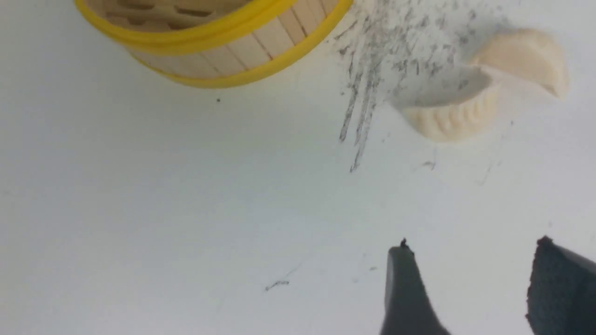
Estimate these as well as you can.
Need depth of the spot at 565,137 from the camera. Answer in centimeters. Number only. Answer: 24.6
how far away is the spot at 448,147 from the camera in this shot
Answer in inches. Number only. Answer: 10.4
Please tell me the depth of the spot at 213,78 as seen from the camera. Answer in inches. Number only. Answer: 12.2
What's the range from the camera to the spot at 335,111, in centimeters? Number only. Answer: 29.3
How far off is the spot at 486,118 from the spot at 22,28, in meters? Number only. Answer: 0.431
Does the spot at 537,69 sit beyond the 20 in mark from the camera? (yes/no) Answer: No.
